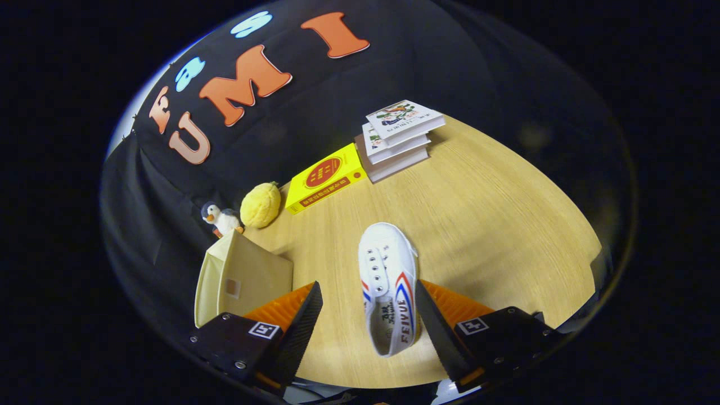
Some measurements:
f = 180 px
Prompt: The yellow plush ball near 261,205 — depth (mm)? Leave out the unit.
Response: 524

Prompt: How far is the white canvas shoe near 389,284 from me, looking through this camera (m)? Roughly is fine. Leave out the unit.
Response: 0.21

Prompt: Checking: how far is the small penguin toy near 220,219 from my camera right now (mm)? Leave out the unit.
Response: 598

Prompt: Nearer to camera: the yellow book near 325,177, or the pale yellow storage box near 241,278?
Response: pale yellow storage box

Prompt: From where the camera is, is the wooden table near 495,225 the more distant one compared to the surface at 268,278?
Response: No.

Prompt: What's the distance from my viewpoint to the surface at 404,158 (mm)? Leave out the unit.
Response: 398

